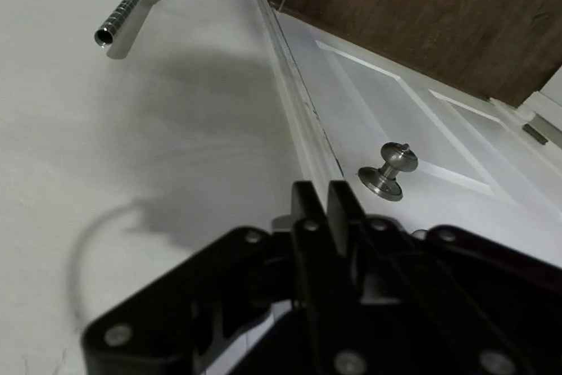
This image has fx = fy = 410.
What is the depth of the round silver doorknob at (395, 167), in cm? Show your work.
Actual size: about 7.4 cm
Edge pixels: (372, 191), (412, 151)
Size in the image = sqrt((412 - 372)^2 + (191 - 151)^2) = 57 px
Depth = focal length * actual size / size in the image = 410 * 7.4 / 57 = 53.2 cm
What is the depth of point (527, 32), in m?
1.479
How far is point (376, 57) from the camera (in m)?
1.395
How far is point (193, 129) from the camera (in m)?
0.481
